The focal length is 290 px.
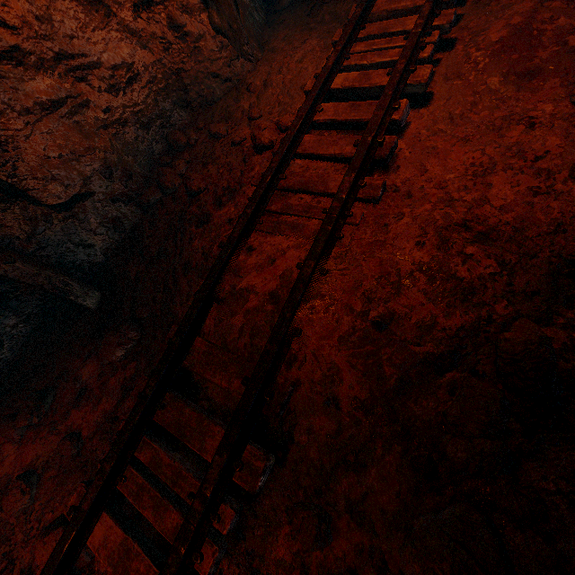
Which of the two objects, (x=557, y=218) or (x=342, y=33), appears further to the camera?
(x=342, y=33)

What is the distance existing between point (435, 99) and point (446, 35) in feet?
3.28

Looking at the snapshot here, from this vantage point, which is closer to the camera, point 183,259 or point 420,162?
point 420,162

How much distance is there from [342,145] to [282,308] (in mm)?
1525

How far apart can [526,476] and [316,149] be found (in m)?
2.53

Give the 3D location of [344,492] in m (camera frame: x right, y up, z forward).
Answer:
(0.32, -1.16, 1.62)

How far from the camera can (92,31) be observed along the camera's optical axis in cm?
295

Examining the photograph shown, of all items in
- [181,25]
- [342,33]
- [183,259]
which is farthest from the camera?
[181,25]

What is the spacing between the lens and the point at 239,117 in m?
3.61

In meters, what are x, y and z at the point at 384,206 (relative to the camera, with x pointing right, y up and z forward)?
(0.71, 0.59, 2.10)

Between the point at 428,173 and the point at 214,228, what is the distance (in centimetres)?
181

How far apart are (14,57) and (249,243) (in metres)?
2.61

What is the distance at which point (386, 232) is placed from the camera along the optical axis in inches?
77.5

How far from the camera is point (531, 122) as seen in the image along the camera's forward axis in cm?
212

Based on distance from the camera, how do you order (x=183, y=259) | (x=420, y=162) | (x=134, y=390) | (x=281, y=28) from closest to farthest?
(x=134, y=390) → (x=420, y=162) → (x=183, y=259) → (x=281, y=28)

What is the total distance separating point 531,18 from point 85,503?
5074mm

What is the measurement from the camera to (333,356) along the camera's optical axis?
1739 mm

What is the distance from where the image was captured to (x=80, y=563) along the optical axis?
1.81 m

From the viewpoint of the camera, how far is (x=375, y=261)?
1.88m

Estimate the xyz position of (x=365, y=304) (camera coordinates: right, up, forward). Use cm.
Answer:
(48, -10, 176)

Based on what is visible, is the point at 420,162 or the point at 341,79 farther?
the point at 341,79

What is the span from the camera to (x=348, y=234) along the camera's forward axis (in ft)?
6.67

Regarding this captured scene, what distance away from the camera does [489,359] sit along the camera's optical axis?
1562mm
